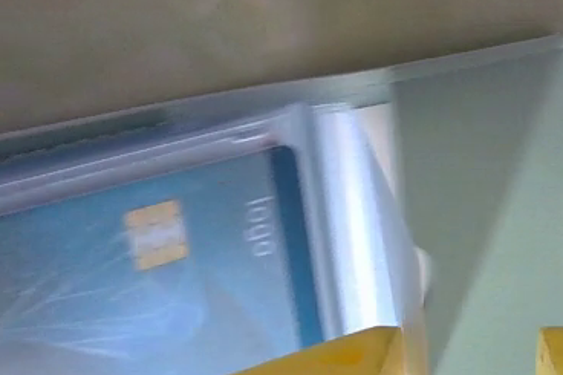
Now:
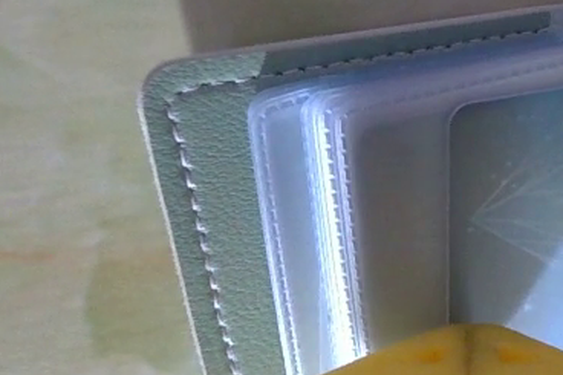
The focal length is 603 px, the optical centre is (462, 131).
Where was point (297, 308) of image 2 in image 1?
out of view
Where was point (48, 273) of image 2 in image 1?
out of view
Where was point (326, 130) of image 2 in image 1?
out of view
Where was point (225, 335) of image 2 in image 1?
out of view
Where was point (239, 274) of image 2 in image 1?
out of view
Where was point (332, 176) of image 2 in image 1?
out of view
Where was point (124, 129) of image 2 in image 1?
out of view
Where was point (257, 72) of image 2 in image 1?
out of view
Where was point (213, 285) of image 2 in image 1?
out of view
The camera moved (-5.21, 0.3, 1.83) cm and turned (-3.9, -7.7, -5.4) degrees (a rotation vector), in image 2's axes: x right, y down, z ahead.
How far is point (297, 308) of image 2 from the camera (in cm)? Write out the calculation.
Match in image 1: out of view, so can't triangulate
Depth ≈ 8.3 cm
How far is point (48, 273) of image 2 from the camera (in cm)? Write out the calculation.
Match in image 1: out of view, so can't triangulate
Depth ≈ 7.6 cm
